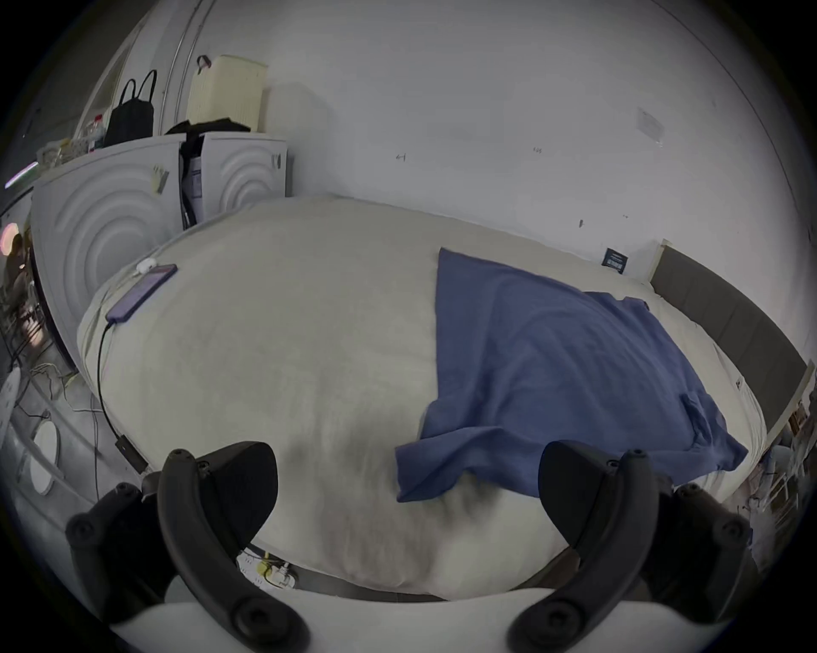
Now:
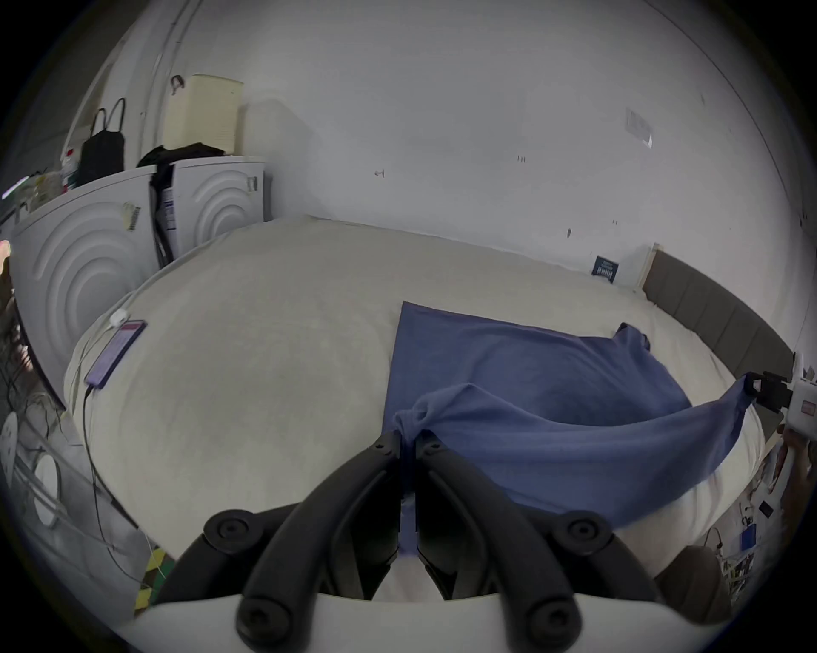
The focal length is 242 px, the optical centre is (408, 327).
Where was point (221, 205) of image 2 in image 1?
[246, 178]
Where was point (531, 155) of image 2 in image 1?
[547, 147]
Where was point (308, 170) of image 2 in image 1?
[330, 151]
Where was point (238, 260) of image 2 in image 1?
[268, 222]
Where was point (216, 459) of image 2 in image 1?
[258, 368]
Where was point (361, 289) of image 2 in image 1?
[394, 246]
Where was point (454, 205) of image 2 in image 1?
[472, 190]
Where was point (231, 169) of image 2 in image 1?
[257, 145]
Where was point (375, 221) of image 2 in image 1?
[395, 202]
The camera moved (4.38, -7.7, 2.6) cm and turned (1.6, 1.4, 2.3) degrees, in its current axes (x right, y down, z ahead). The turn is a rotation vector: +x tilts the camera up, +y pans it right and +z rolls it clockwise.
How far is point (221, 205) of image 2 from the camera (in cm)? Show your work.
Same point in image 1: (246, 178)
Lens distortion: too large to triangulate
Depth by eye ≈ 72.3 cm
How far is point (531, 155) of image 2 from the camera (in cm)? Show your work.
Same point in image 1: (547, 147)
Lens distortion: too large to triangulate
Depth by eye ≈ 84.5 cm
